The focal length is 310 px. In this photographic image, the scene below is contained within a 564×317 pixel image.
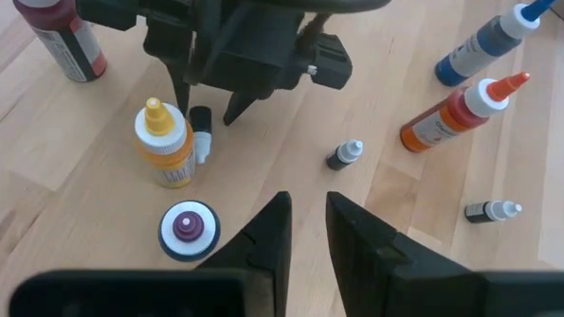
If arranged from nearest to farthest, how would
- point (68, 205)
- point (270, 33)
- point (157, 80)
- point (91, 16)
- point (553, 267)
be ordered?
point (270, 33) < point (91, 16) < point (68, 205) < point (157, 80) < point (553, 267)

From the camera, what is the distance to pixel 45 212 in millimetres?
221

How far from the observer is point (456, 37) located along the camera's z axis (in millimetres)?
384

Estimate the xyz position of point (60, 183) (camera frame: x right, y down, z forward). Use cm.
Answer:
(-17.0, 1.9, 22.9)

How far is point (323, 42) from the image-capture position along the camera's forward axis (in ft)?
0.754

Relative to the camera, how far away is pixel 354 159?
0.260m

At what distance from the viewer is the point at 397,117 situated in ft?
1.067

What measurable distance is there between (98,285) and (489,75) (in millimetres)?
454

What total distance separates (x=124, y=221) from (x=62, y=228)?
1.69 inches

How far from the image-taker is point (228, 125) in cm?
27.4

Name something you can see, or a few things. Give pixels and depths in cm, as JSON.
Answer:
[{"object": "yellow food coloring bottle", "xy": [165, 143], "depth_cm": 16.4}, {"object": "purple-capped bottle", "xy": [189, 228], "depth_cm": 15.0}]

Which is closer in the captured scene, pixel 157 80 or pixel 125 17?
pixel 125 17

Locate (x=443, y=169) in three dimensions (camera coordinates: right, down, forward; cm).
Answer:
(16.6, 1.2, 32.0)

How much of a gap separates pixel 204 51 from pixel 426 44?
318 mm

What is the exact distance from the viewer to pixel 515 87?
0.220 m

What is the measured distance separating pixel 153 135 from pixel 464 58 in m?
0.317

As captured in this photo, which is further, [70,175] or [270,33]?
[70,175]

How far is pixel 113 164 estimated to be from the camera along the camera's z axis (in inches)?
9.55
